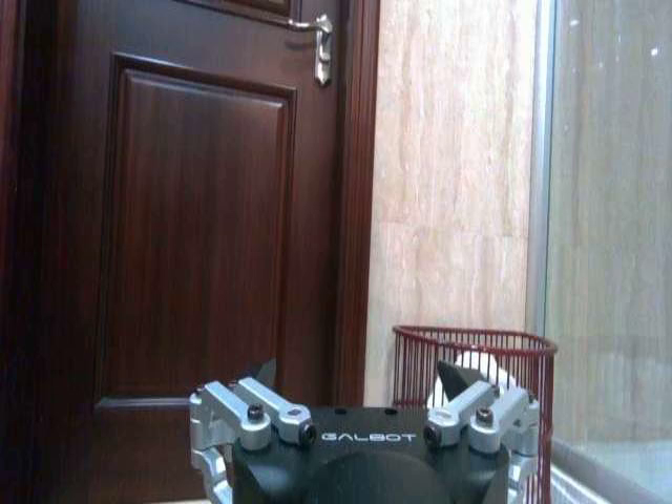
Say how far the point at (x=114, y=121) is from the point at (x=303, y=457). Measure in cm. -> 92.1 cm.
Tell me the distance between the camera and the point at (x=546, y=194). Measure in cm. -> 97.1 cm.
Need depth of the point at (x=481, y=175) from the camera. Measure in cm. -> 96.3 cm.
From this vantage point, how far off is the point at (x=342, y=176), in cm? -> 87.1 cm.
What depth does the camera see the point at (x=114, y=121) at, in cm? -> 80.8 cm.
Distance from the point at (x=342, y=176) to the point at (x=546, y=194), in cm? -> 58.9 cm.
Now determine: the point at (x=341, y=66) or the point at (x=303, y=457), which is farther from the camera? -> The point at (x=341, y=66).
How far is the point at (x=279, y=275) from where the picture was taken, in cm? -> 91.1 cm.
